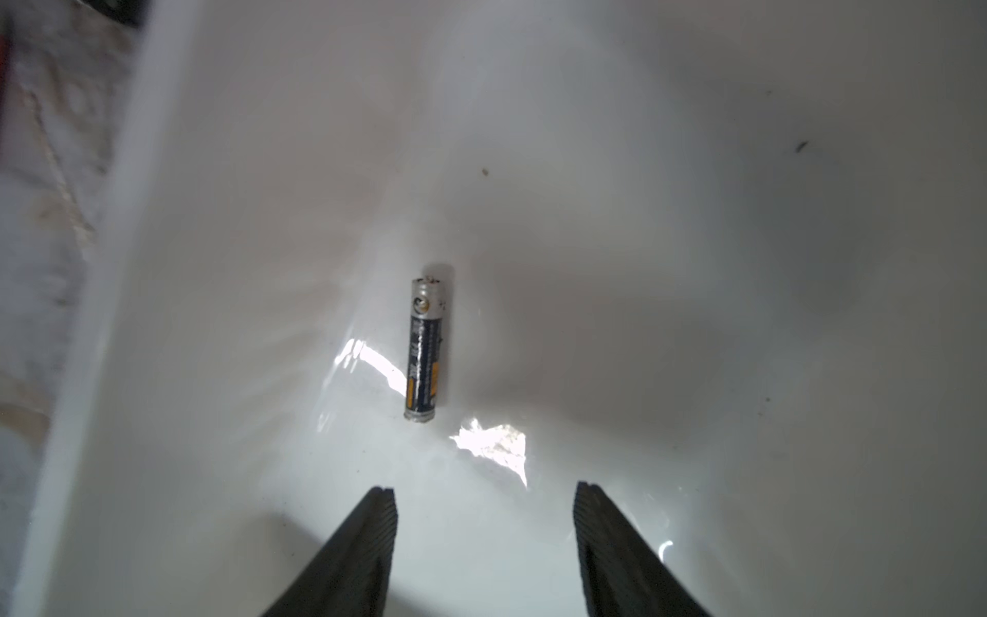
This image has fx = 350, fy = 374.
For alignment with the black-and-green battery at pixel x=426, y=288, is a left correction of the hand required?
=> yes
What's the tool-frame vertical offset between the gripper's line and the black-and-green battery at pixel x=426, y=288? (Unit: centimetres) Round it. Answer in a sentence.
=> The black-and-green battery at pixel x=426, y=288 is 4 centimeters up.
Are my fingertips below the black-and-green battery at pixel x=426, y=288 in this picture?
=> Yes.
